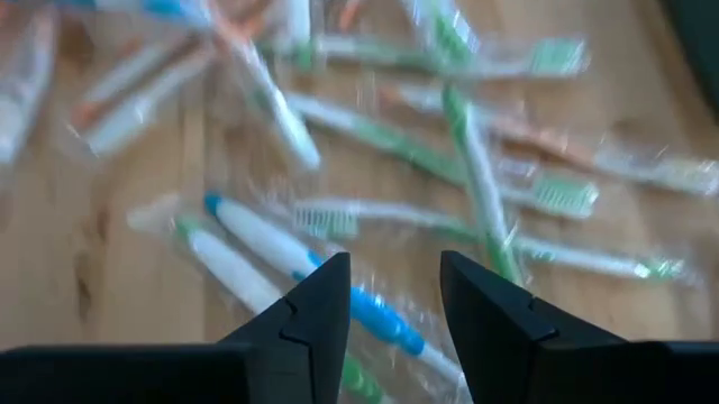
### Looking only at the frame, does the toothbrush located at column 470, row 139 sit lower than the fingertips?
No.

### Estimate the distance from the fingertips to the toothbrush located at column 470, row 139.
98 mm, roughly.

